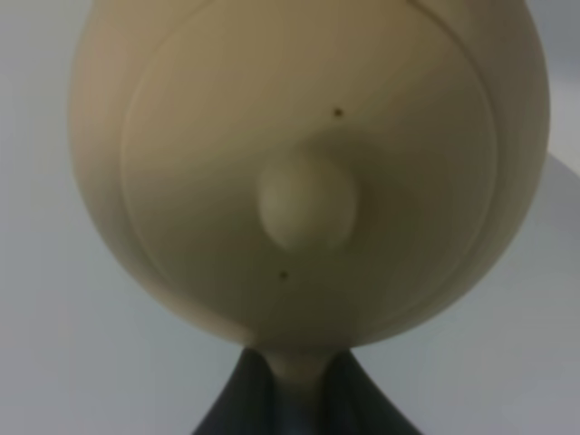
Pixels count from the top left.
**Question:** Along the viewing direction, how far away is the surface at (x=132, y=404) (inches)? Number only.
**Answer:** 9.0

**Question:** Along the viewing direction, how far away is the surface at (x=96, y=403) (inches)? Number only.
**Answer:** 8.9

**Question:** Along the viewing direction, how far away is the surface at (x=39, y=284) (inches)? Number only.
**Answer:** 8.5

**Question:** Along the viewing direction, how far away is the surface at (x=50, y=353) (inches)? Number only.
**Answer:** 8.8

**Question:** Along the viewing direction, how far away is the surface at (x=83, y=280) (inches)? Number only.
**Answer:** 8.5

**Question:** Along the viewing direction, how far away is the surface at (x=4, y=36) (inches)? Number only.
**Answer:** 7.6

